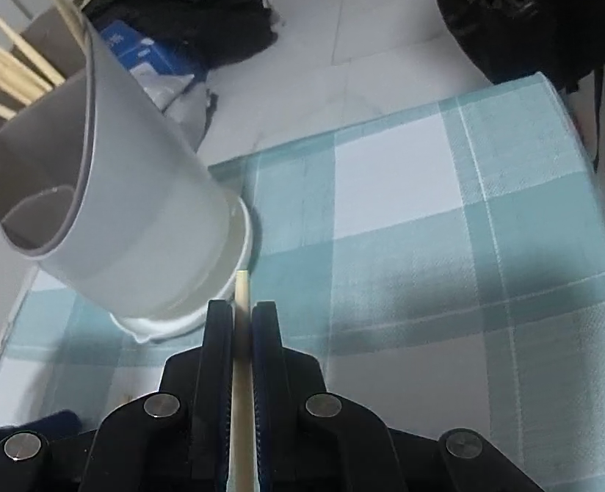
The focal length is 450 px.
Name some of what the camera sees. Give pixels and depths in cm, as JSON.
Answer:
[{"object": "cloth", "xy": [451, 275], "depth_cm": 20.8}, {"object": "holder", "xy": [127, 217], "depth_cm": 19.8}]

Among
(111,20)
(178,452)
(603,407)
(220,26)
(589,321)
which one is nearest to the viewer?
(178,452)

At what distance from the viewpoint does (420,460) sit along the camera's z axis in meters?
0.073

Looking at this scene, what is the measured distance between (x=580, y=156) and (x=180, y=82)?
1162mm

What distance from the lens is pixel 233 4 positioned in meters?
1.171

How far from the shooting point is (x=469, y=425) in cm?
16.6

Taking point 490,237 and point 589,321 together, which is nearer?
point 589,321

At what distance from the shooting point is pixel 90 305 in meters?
0.318

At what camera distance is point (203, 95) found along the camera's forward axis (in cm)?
118.9

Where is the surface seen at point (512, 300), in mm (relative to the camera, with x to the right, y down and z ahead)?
(94, 26, 186)

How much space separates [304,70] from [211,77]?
0.371 m

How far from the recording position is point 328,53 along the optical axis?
1.141 meters

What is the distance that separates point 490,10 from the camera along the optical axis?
29.7 centimetres

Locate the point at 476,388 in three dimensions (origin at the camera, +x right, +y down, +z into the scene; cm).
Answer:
(7.3, 6.0, 17.4)

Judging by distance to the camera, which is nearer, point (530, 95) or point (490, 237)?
point (490, 237)

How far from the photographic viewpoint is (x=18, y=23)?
1.007 metres

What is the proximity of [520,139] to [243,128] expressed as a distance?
38.01 inches

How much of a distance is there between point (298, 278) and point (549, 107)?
17.7 cm
